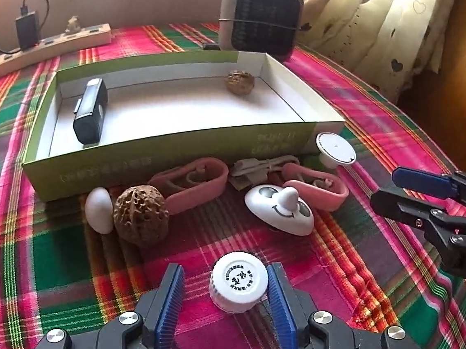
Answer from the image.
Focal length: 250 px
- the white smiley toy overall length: 0.042 metres
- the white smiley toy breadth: 0.025 metres
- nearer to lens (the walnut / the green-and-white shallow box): the green-and-white shallow box
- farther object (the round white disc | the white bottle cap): the round white disc
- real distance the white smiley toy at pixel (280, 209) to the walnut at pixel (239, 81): 0.161 metres
